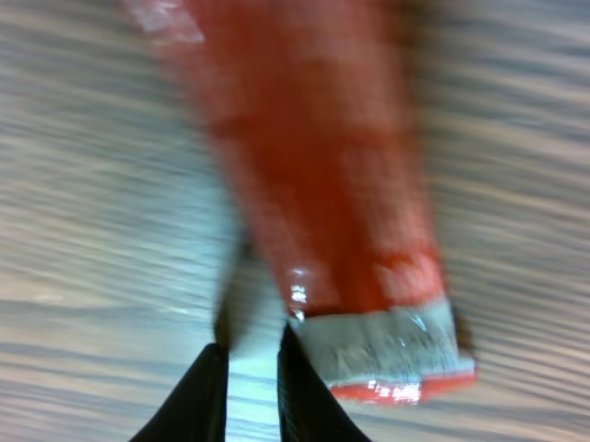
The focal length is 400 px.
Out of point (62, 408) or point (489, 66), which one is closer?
point (489, 66)

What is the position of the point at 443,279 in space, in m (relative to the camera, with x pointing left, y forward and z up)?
(-0.029, 0.081, -0.011)

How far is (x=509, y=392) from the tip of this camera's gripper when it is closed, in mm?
60

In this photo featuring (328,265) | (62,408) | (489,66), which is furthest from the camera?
(62,408)

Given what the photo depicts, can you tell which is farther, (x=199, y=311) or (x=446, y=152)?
(x=199, y=311)

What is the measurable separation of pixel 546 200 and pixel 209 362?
68 millimetres

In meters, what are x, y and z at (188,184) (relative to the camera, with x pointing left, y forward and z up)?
(0.020, 0.074, 0.007)

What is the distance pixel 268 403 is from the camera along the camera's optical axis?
0.11 m

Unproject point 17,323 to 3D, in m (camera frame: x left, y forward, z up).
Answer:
(0.076, 0.102, -0.028)

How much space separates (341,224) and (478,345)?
43 millimetres

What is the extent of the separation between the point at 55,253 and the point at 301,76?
68 mm

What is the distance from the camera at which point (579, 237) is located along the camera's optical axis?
0.07m

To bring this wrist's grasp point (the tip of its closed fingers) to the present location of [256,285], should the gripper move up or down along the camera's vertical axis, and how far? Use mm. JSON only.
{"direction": "up", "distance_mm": 20}

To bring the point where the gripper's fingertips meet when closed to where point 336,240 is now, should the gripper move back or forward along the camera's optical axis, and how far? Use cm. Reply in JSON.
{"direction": "back", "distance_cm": 1.7}

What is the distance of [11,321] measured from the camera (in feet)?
0.33

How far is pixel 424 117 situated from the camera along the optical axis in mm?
65

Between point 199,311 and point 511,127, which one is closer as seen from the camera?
point 511,127

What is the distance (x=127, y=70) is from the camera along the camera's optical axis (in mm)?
64

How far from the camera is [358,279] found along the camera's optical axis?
8.2 centimetres

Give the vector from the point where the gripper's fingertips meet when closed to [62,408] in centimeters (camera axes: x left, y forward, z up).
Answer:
(6.6, 2.8, -2.7)

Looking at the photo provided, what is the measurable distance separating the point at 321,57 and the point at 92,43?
37mm

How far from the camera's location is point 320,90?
0.208ft

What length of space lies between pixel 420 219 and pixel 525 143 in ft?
0.07

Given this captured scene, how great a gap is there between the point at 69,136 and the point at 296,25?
4.6 cm

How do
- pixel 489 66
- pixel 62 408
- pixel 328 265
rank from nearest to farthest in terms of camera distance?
pixel 489 66
pixel 328 265
pixel 62 408

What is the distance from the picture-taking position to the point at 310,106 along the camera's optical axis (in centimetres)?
6.5

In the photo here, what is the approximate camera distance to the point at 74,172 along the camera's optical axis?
75mm
